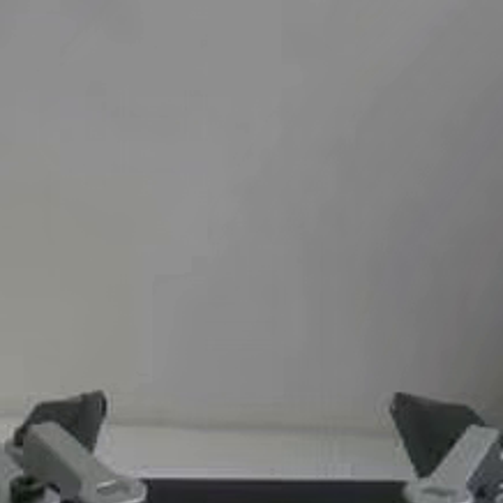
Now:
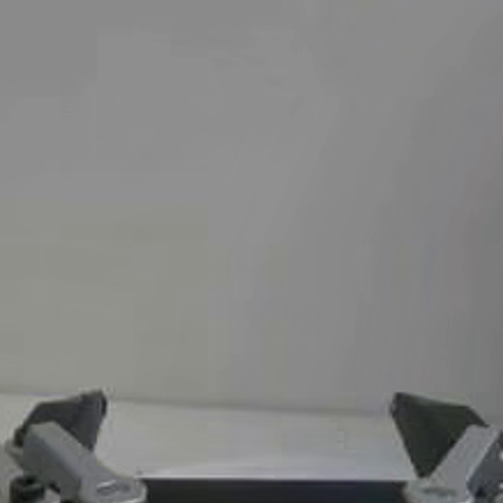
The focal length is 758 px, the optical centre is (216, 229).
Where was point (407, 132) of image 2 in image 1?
[318, 158]
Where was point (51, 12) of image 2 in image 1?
out of view
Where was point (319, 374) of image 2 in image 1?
[235, 390]
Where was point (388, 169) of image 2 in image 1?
[301, 193]
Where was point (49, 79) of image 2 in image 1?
out of view
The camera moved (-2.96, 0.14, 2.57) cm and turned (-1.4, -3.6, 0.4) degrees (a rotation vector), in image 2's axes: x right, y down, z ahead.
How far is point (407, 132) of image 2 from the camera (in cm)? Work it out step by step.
In image 1: (318, 158)
Lens distortion: small
With the camera's turn undone = (318, 158) rotated by (1.4, 3.6, -0.4) degrees = (367, 138)
Disparity in x = 367 − 407 = -40 px
Pixels from centre = 367 − 216 = 151 px
Depth = (focal length × move right − pixels from centre × move ahead) / disparity = (758 × (-2.96) − 151 × 2.57) / (-40) = (-2243.68 − 388.07) / (-40) = -2631.75 / (-40) = 65.8 cm
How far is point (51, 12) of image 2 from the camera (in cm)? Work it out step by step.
In image 1: out of view, so can't triangulate
Depth ≈ 64.9 cm
